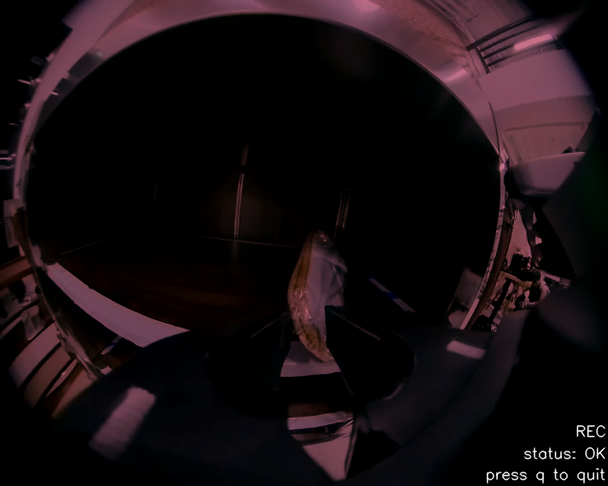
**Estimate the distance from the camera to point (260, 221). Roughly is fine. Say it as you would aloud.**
Four hundred sixty-four millimetres.

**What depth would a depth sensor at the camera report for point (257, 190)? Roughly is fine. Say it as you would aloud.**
Four hundred forty-two millimetres.

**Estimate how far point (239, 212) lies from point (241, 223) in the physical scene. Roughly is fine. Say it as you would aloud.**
Thirty-eight millimetres.

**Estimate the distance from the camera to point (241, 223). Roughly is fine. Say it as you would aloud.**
Four hundred fifty-four millimetres.

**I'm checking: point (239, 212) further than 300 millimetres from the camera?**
Yes.

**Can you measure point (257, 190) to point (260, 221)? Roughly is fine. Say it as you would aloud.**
One hundred four millimetres.

